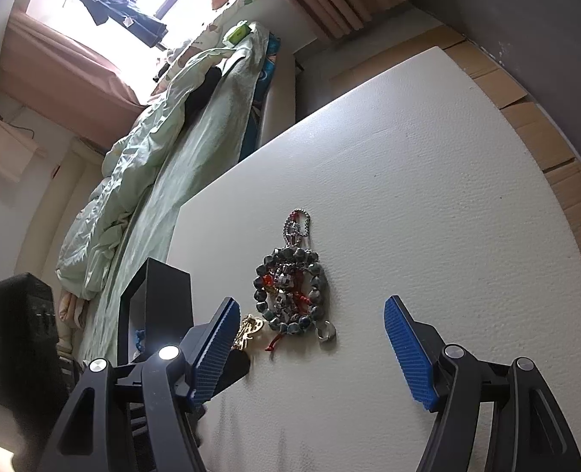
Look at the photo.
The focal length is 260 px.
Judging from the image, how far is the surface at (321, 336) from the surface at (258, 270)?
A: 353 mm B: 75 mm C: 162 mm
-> B: 75 mm
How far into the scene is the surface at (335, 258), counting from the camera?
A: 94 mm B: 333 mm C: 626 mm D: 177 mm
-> D: 177 mm
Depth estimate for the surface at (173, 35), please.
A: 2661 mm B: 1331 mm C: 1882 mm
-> C: 1882 mm
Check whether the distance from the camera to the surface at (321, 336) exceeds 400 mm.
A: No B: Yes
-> A: No
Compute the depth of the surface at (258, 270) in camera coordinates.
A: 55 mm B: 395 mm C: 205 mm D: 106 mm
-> C: 205 mm
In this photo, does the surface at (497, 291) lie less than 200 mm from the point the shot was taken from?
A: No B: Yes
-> B: Yes
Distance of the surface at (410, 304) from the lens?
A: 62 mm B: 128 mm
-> B: 128 mm
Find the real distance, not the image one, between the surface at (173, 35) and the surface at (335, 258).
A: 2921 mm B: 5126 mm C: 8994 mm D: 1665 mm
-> A: 2921 mm
